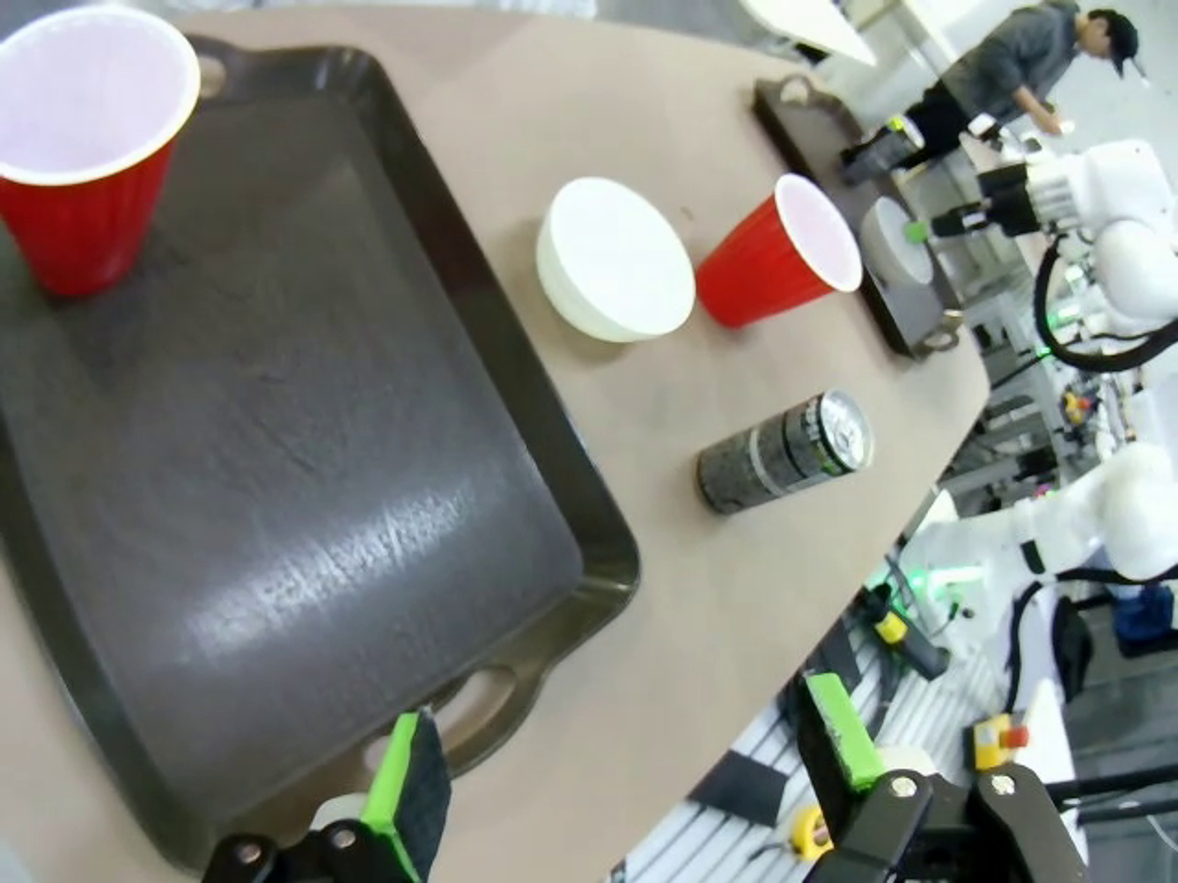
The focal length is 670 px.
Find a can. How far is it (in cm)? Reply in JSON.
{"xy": [816, 442], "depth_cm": 36.7}
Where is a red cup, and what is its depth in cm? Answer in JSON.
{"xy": [792, 252], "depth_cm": 43.3}
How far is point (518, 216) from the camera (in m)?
0.431
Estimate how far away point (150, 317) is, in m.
0.264
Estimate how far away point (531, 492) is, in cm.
36.7
